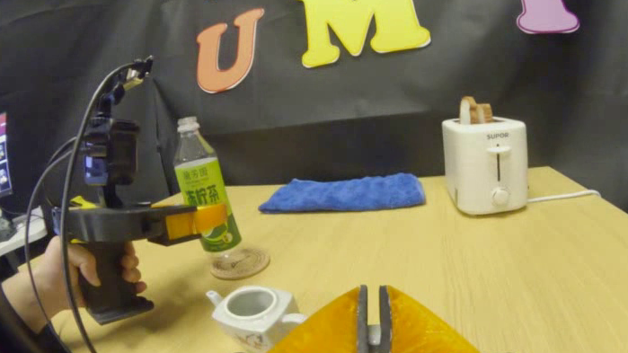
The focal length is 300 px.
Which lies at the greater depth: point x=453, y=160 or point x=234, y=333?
Point x=453, y=160.
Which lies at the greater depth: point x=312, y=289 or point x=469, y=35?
Point x=469, y=35.
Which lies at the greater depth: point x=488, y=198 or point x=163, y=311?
Point x=488, y=198.
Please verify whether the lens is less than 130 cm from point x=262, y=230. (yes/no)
Yes.
